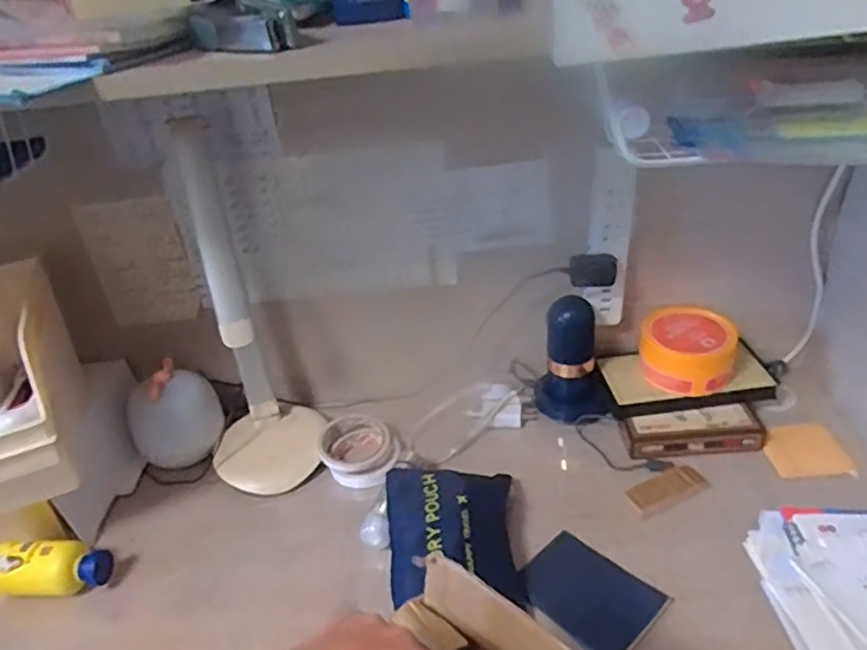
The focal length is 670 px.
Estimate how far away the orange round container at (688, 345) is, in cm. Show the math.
Opposite edges: (638, 351), (737, 351)
True size ≈ 12.6 cm
Size in the image = 737 − 638 = 99 px
Distance from the camera = focal length × true size ÷ size in the image = 670 × 12.6 ÷ 99 = 85.3 cm
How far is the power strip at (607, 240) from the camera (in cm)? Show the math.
Opposite edges: (616, 152), (597, 324)
True size ≈ 20.7 cm
Size in the image = √((616 − 597)² + (324 − 152)²) = 173 px
Distance from the camera = focal length × true size ÷ size in the image = 670 × 20.7 ÷ 173 = 80.2 cm
